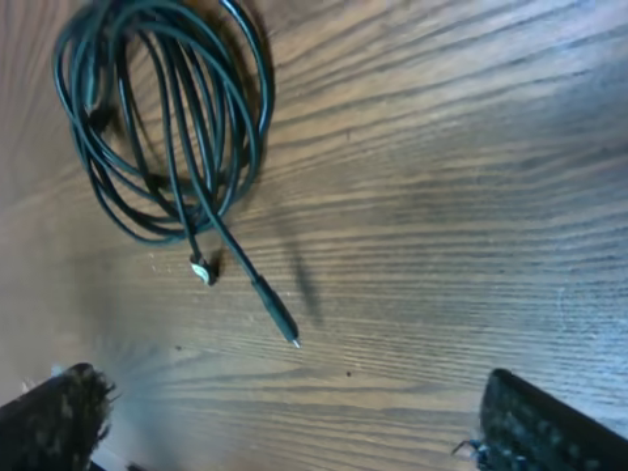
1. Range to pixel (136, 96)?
Approx. 24.2 centimetres.
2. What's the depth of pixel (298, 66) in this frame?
Approx. 16.8 centimetres.
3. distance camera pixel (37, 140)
Approx. 35.1 centimetres.
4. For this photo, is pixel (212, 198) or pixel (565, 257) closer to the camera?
Pixel (565, 257).
